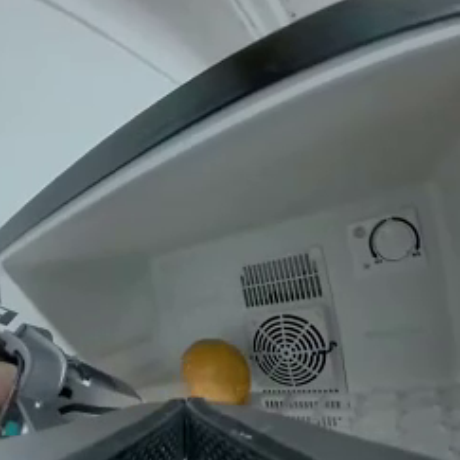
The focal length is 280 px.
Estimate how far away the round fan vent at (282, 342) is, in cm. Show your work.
Real size ≈ 7.9 cm
Edge pixels: (262, 322), (317, 377)
Apparent size = √((317 − 262)² + (377 − 322)²) = 78 px
Depth = focal length × real size ÷ apparent size = 280 × 7.9 ÷ 78 = 28.4 cm
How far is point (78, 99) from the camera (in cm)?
73.7
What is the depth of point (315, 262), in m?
0.263
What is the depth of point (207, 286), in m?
0.338
